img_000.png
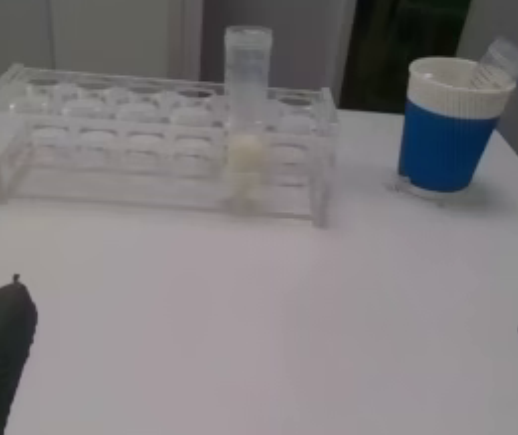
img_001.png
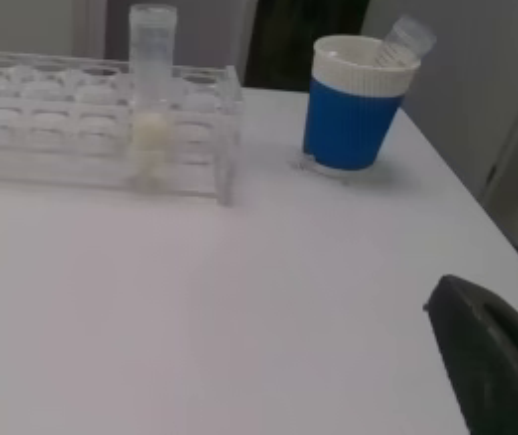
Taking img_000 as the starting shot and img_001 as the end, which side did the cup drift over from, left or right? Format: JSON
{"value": "right"}
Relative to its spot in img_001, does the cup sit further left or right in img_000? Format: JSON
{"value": "right"}
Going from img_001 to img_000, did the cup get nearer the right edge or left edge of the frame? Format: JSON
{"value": "right edge"}
